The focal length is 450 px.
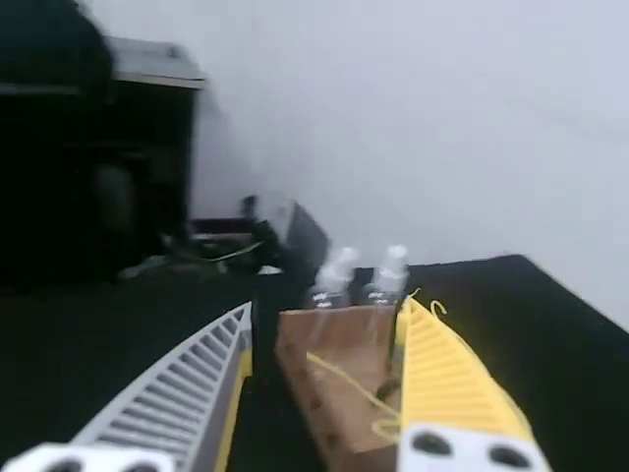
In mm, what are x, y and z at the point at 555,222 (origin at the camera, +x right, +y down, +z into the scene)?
(403, -11, 717)

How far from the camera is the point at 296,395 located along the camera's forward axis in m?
0.423

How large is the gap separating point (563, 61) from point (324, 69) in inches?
25.12

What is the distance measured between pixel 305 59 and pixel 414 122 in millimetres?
464

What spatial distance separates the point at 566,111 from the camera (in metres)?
0.683

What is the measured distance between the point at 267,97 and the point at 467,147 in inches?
30.85

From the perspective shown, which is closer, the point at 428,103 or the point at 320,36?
the point at 428,103

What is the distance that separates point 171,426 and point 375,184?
3.321ft

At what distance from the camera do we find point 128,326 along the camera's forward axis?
45.2 cm

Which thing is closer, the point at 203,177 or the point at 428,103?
the point at 428,103

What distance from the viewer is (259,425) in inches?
15.35

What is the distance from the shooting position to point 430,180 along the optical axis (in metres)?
0.925

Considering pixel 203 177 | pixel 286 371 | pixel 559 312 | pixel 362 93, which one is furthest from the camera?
pixel 203 177

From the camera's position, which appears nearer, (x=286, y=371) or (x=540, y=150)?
(x=286, y=371)

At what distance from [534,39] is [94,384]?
0.769 m

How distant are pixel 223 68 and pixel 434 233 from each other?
0.936 meters

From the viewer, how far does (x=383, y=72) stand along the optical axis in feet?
3.309

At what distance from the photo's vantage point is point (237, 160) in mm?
1649

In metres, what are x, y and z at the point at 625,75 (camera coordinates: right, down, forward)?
(0.441, -0.211, 0.609)

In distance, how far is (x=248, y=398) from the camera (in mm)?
410

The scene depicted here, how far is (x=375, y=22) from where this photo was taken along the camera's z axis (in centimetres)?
100.8

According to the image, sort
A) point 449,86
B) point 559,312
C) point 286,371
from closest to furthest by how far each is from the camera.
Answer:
point 286,371
point 559,312
point 449,86

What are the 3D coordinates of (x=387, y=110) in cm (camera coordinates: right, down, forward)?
(19.0, -26.6, 100.6)
